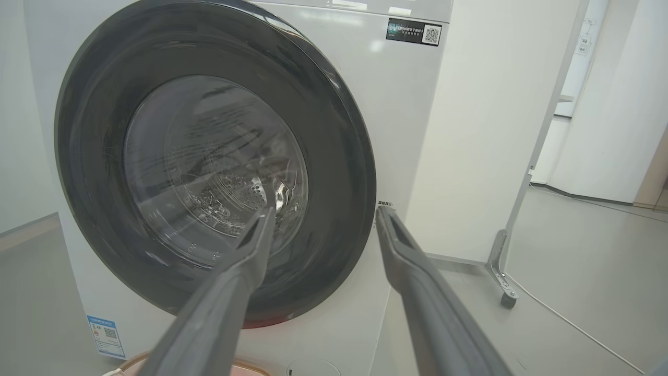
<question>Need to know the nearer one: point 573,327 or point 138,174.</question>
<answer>point 138,174</answer>
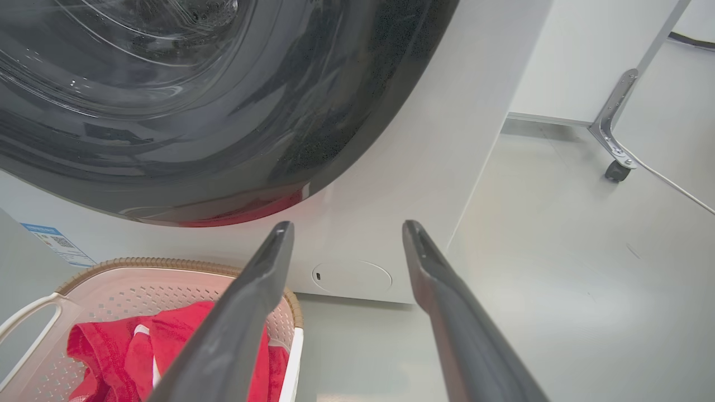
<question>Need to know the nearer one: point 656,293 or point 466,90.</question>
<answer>point 466,90</answer>
